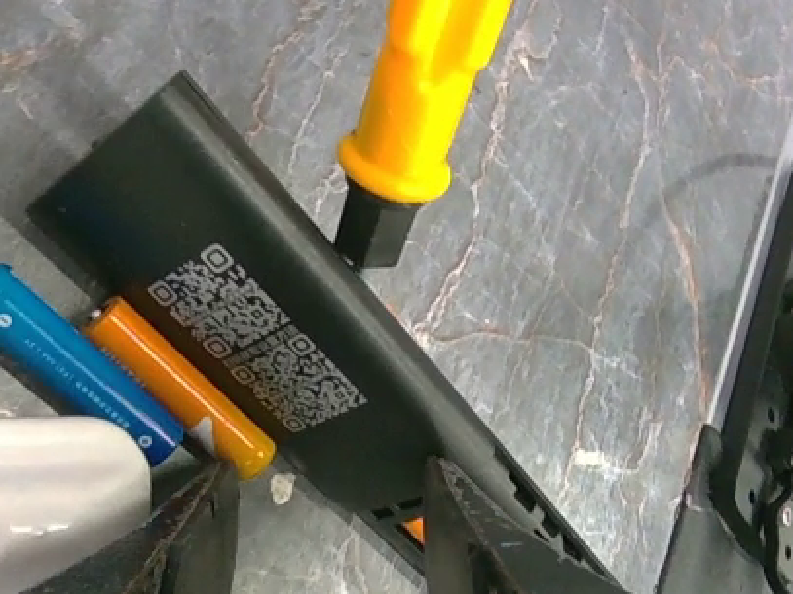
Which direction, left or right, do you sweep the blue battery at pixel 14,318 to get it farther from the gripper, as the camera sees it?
Left.

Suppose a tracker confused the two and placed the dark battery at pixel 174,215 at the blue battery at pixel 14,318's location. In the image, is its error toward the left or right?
Left.

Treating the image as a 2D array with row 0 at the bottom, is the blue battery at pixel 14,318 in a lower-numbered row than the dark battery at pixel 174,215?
Yes.

